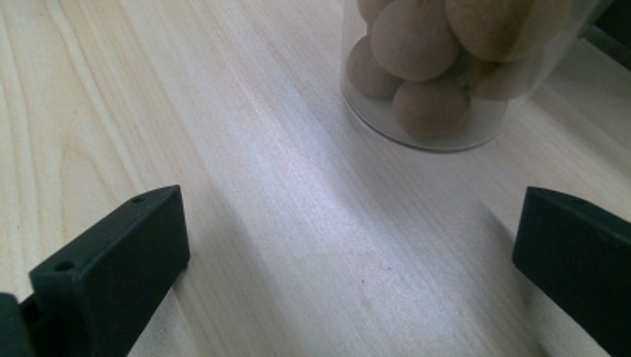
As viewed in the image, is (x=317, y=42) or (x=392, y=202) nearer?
(x=392, y=202)

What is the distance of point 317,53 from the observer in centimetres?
14.8

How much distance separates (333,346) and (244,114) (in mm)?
89

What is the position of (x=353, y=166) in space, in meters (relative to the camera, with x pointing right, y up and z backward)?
(0.014, 0.004, -0.122)

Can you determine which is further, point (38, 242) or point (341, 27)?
point (341, 27)

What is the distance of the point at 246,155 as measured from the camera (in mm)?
124

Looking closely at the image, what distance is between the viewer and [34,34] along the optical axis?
0.154m

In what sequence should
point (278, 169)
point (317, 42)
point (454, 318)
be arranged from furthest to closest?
point (317, 42) > point (278, 169) > point (454, 318)

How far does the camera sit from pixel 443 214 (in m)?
0.113

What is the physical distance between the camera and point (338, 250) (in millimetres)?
108

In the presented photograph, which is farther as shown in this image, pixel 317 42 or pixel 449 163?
pixel 317 42

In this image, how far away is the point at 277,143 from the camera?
0.415ft

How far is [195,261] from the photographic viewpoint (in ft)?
0.347

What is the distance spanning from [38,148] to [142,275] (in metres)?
0.090

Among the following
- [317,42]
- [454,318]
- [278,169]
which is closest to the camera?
[454,318]

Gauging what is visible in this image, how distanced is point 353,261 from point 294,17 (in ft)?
0.384

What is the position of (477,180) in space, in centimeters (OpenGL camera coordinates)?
(5.8, -0.1, -11.9)

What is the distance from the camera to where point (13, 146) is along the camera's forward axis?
126 mm

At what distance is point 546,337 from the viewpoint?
9.4 centimetres

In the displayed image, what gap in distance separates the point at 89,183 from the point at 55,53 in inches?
2.89

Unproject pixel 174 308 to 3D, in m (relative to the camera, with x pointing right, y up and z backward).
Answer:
(-0.042, -0.038, -0.100)

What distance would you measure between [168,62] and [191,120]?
0.034 meters

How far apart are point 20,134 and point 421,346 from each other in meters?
0.160
